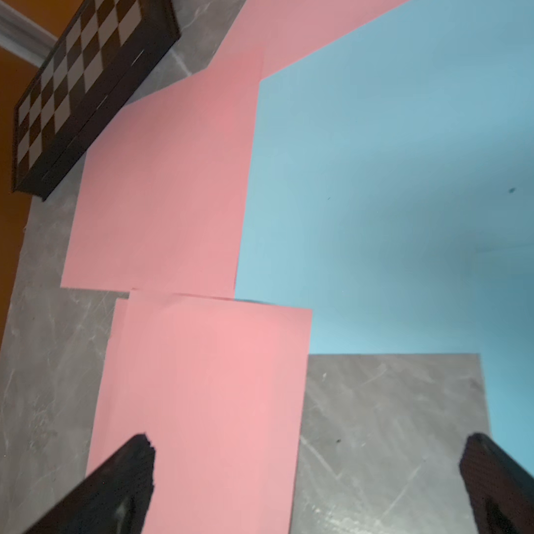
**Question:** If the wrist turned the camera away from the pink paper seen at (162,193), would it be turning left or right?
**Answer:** right

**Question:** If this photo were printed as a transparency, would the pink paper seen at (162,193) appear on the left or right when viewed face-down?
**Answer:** right

